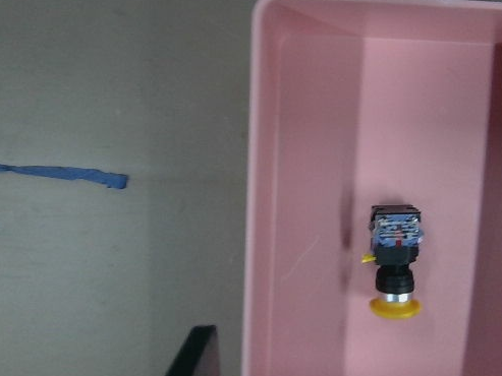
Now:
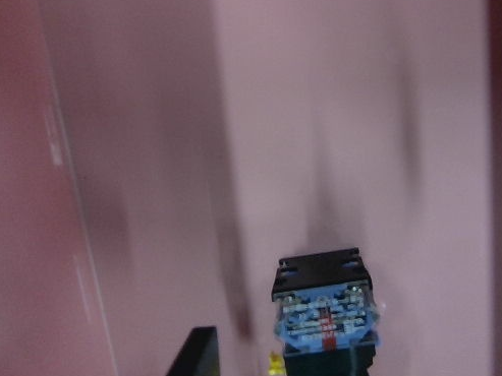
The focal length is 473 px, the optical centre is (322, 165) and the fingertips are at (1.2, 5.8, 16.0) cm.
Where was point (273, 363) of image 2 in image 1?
[365, 256]
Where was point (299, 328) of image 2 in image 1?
[385, 233]
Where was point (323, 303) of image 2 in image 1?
[399, 222]
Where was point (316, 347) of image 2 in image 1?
[392, 244]
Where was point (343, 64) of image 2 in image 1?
[418, 113]
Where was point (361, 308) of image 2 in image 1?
[417, 227]
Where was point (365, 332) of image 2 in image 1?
[416, 241]
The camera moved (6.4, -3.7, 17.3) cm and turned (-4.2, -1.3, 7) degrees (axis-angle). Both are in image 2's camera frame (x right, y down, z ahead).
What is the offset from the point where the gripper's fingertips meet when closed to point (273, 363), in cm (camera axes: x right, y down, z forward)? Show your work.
Same point in image 1: (365, 256)
Lens distortion: small
Without the rotation = (365, 256) rotated by (4.2, 1.3, -7) degrees = (384, 214)
Parallax in y = 214 − 363 = -149 px
Pixels from centre = 214 − 165 = 49 px
Depth = (focal length × move down − pixels from centre × move ahead) / parallax = (473 × (-3.7) − 49 × 17.3) / (-149) = (-1750.1 − 847.7) / (-149) = -2597.8 / (-149) = 17.4 cm
Right of the camera = (x − centre x) × depth / focal length = (273 − 322) × 17.4 / 473 = -1.8 cm
Down from the camera = (y − centre y) × depth / focal length = (363 − 165) × 17.4 / 473 = 7.3 cm
Offset = (right, down, depth) − fingertips = (-1.8, 7.3, 17.4) − (1.2, 5.8, 16.0) = (-3.0, 1.5, 1.4) cm
Between the fingers? maybe
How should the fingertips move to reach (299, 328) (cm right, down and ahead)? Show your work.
Same point in image 1: (385, 233)
Lens distortion: small
Without the rotation = (385, 233) rotated by (4.2, 1.3, -7) degrees = (401, 189)
Parallax in y = 189 − 328 = -139 px
Pixels from centre = 189 − 165 = 24 px
Depth = (focal length × move down − pixels from centre × move ahead) / parallax = (473 × (-3.7) − 24 × 17.3) / (-139) = (-1750.1 − 415.2) / (-139) = -2165.3 / (-139) = 15.6 cm
Right of the camera = (x − centre x) × depth / focal length = (299 − 322) × 15.6 / 473 = -0.8 cm
Down from the camera = (y − centre y) × depth / focal length = (328 − 165) × 15.6 / 473 = 5.4 cm
Offset = (right, down, depth) − fingertips = (-0.8, 5.4, 15.6) − (1.2, 5.8, 16.0) = (-2.0, -0.4, -0.4) cm
Between the fingers? yes
